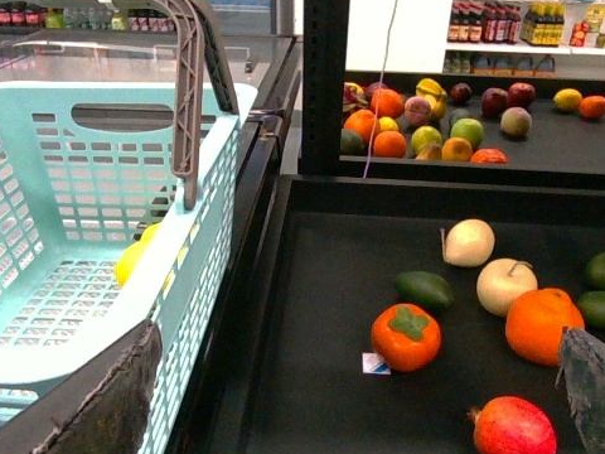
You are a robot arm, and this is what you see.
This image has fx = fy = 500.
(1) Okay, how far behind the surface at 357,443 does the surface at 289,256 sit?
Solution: roughly 305 millimetres
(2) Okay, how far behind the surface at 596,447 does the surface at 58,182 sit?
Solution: roughly 451 millimetres
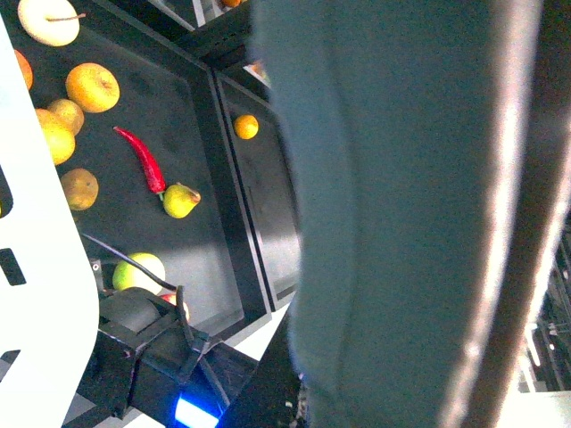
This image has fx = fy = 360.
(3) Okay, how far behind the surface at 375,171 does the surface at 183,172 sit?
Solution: roughly 779 millimetres
